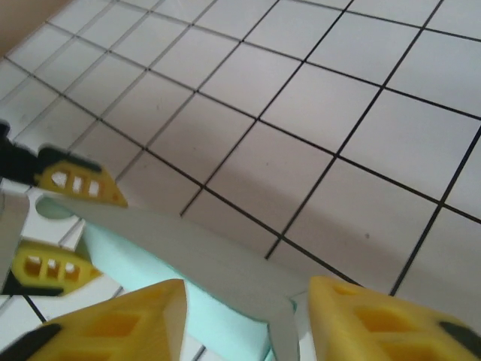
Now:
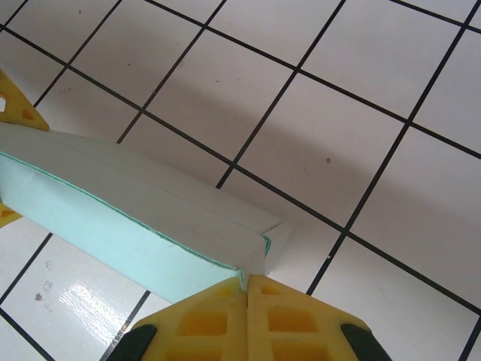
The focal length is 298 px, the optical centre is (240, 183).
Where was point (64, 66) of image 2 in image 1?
[141, 148]
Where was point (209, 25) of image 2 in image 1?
[261, 117]
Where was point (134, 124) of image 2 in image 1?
[196, 198]
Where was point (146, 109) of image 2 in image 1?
[207, 185]
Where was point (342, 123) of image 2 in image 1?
[378, 203]
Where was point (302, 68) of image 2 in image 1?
[341, 154]
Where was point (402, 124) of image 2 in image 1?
[435, 205]
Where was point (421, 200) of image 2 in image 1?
[459, 278]
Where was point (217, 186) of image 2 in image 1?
[265, 257]
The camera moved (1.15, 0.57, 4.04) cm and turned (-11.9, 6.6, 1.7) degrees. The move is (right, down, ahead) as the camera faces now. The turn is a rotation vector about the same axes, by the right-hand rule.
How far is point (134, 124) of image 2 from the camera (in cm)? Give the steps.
Same point in image 1: (196, 198)
Lens distortion: small
Without the rotation = (196, 198) rotated by (11.9, -6.6, -1.7) degrees = (159, 137)
Parallax in x = 159 - 134 = 25 px
Pixels from centre = 159 - 240 = -81 px
Depth = (focal length · move right - pixels from centre · move ahead) / parallax = (298 · 1.15 - (-81) · 4.04) / 25 = (342.7 - (-327.24)) / 25 = 669.94 / 25 = 26.8 cm
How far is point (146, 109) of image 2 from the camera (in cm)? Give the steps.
Same point in image 1: (207, 185)
Lens distortion: small
Without the rotation = (207, 185) rotated by (11.9, -6.6, -1.7) degrees = (170, 123)
Parallax in x = 170 - 146 = 24 px
Pixels from centre = 170 - 240 = -70 px
Depth = (focal length · move right - pixels from centre · move ahead) / parallax = (298 · 1.15 - (-70) · 4.04) / 24 = (342.7 - (-282.8)) / 24 = 625.5 / 24 = 26.1 cm
